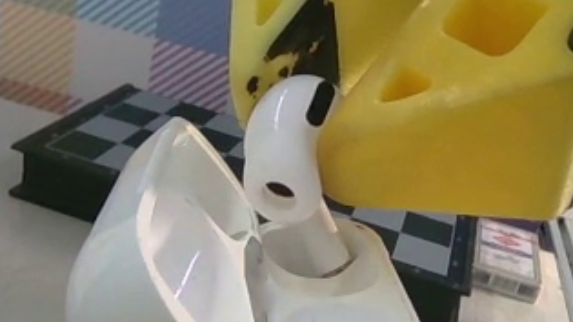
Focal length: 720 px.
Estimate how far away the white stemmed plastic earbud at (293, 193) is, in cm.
9.9
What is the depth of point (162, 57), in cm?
74.9
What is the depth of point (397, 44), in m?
0.10
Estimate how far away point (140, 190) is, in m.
0.07
